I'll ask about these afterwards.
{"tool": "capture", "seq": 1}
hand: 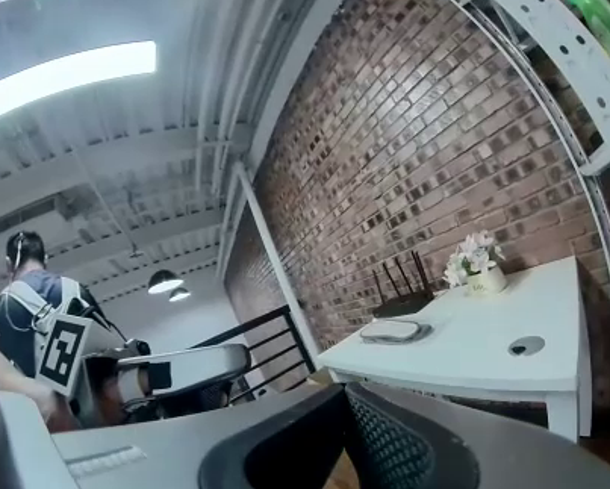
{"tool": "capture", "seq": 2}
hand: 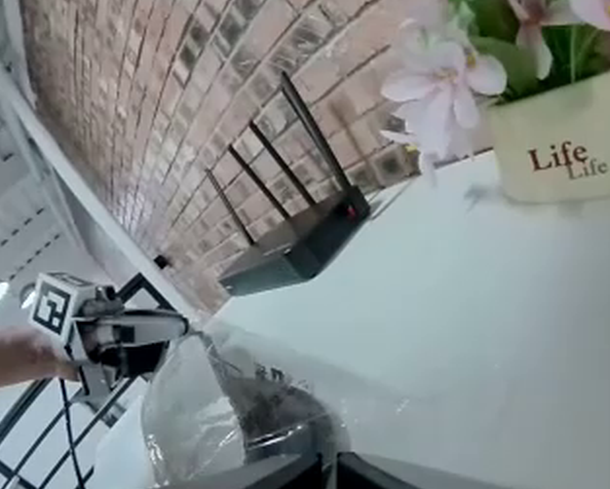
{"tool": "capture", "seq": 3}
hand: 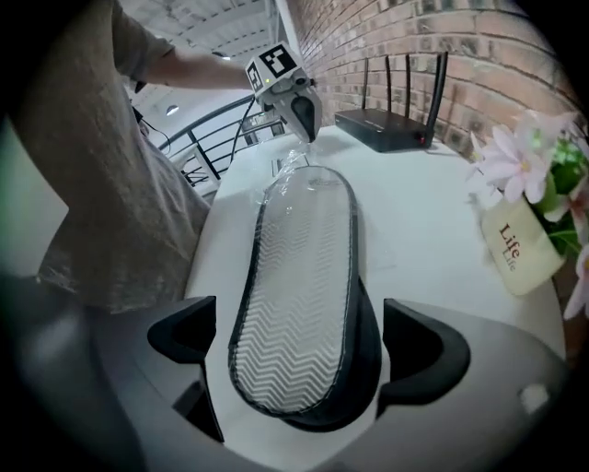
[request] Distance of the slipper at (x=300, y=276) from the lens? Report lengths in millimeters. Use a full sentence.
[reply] The distance from the camera to the slipper at (x=300, y=276) is 140 mm.
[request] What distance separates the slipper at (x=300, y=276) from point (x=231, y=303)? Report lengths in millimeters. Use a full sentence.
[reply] The straight-line distance between the slipper at (x=300, y=276) and point (x=231, y=303) is 83 mm.
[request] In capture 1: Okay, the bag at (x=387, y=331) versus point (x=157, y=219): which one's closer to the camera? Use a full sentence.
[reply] From the camera's viewpoint, the closer of the bag at (x=387, y=331) and point (x=157, y=219) is the bag at (x=387, y=331).
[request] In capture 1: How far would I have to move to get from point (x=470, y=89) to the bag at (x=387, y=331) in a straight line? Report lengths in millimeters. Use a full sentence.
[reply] In the real scene, point (x=470, y=89) and the bag at (x=387, y=331) are separated by 913 mm, point to point.
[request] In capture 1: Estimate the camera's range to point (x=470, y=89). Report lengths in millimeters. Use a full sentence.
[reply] Looking through the camera, point (x=470, y=89) is about 624 mm away.
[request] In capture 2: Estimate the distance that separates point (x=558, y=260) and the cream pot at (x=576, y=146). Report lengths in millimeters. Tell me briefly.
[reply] Straight-line distance, point (x=558, y=260) to the cream pot at (x=576, y=146): 76 mm.
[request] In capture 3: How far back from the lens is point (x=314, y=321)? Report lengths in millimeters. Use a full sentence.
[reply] Point (x=314, y=321) sits 111 mm from the camera.
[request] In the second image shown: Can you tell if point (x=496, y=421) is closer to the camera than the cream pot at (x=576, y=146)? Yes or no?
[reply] Yes.
